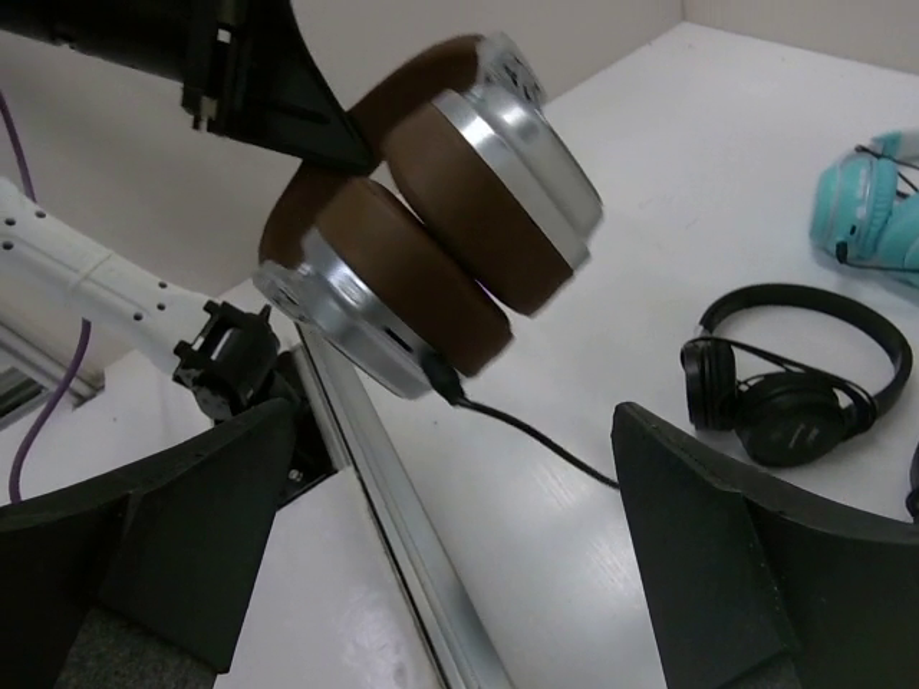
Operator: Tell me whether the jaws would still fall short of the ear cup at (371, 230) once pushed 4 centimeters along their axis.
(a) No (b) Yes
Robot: (b) Yes
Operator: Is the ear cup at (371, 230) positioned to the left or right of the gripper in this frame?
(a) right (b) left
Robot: (b) left
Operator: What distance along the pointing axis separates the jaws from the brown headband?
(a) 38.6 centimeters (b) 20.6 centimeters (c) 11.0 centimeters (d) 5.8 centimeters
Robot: (b) 20.6 centimeters
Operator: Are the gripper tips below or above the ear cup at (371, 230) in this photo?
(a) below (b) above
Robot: (a) below
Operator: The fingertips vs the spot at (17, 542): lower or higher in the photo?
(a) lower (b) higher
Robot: (b) higher
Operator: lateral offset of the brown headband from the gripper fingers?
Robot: Left 0.7 centimeters.
